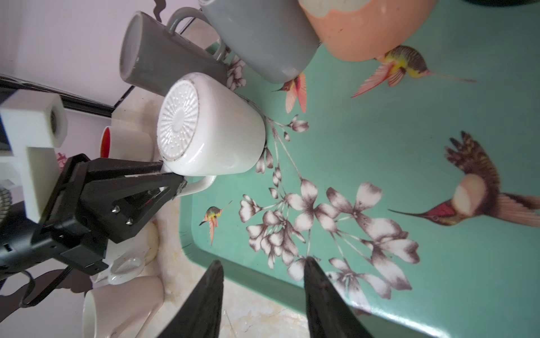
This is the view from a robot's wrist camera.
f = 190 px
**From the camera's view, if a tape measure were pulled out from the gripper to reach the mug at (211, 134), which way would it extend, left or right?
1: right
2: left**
2

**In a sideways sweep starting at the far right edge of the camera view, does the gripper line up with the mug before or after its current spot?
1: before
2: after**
2

